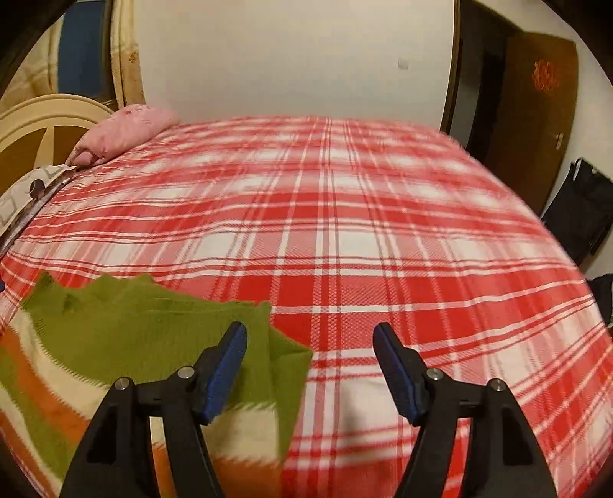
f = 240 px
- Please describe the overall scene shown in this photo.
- The photo shows a bedroom in which a bed with a red and white plaid cover occupies most of the view. A green cloth with orange and cream stripes lies in the lower left, near two black gripper fingers, and a pink pillow rests by the headboard. Behind the bed are a pale wall, a curtain on the left and an open brown door on the right.
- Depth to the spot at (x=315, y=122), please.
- roughly 0.772 m
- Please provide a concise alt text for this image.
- A striped green, orange and cream cloth lies on a bed with a red and white plaid cover, with two black gripper fingers in the foreground.
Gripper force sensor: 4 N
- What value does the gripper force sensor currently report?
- 4 N
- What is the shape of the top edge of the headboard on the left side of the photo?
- Curved, like an arch
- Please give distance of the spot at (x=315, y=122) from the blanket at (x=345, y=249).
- roughly 0.733 m
